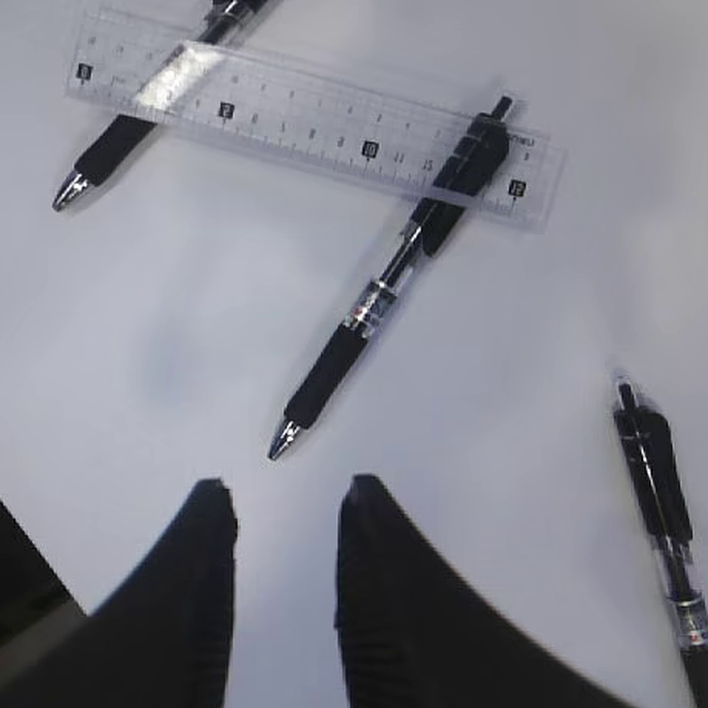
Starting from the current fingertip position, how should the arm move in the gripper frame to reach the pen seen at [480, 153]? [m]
0.071 meters to the right, then 0.025 meters up, then 0.159 meters forward

